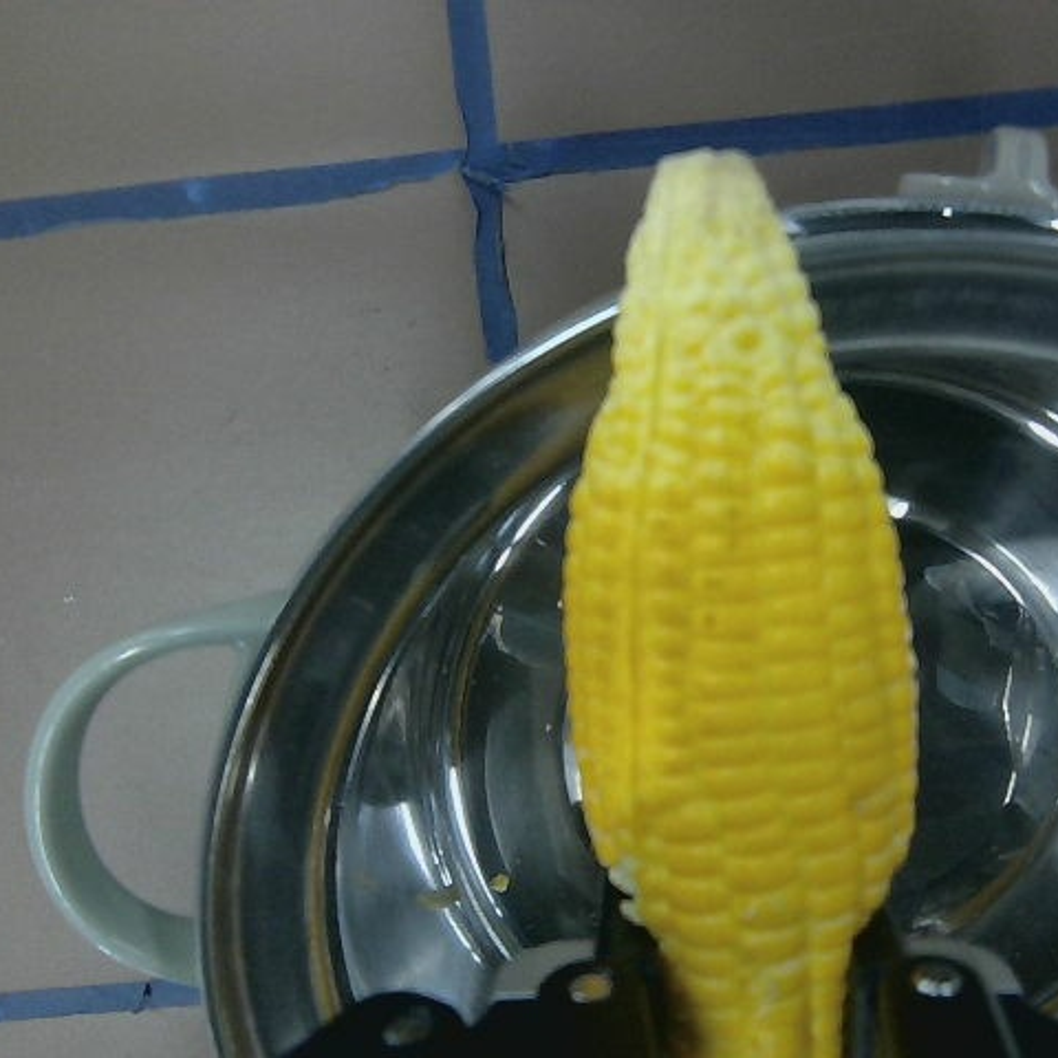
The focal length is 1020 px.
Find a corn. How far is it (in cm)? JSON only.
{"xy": [737, 627], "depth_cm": 12.9}
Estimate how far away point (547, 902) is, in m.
0.259
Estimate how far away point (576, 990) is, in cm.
11.3
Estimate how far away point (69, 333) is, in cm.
27.9
